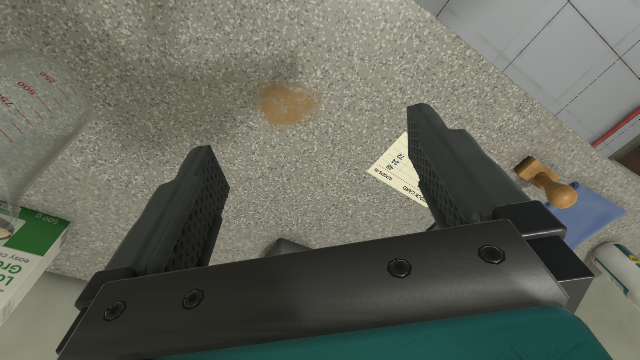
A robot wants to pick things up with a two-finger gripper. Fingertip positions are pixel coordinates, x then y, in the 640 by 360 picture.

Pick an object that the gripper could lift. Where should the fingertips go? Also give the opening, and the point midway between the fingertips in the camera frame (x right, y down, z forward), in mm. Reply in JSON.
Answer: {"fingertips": [[536, 202], [572, 175]], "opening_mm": 53, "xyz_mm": [316, 13, 412]}

